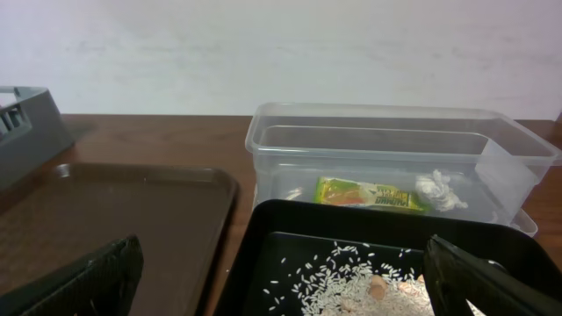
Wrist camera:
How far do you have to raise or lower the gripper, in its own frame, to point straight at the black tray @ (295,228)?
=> down: 13.6cm
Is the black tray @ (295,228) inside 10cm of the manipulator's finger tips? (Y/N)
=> N
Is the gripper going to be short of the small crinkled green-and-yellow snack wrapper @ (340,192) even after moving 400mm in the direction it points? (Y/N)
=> N
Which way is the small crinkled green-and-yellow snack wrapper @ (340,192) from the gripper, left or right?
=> right
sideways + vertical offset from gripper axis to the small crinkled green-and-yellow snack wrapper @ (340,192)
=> right: 6.9cm / down: 9.9cm
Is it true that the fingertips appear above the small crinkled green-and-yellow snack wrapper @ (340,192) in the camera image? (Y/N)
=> N
